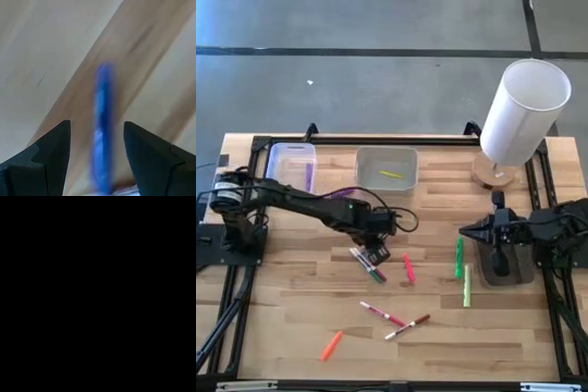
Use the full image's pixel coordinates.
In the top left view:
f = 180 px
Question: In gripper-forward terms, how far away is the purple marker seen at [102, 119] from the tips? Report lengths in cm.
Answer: approx. 0.9 centimeters

